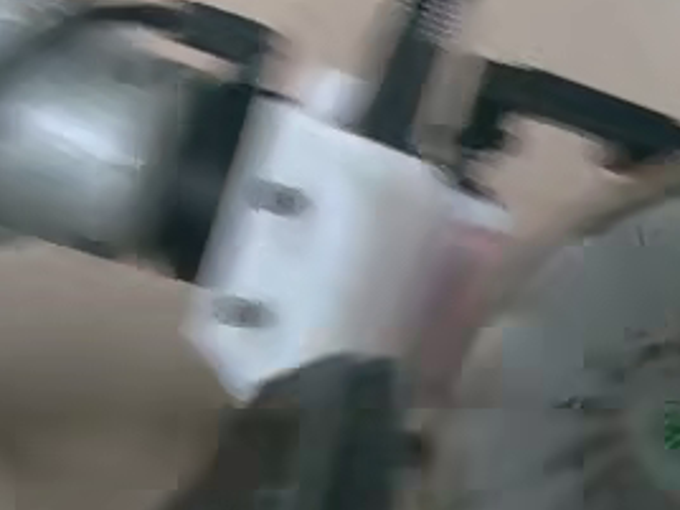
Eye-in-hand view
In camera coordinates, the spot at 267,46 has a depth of 23.9 centimeters.
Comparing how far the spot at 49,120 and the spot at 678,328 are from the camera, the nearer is the spot at 678,328.
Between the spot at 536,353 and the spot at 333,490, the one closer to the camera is the spot at 333,490.
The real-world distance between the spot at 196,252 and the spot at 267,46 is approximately 5.2 centimeters.
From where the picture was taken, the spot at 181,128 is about 22.3 centimeters away.
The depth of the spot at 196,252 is 22.6 centimeters.
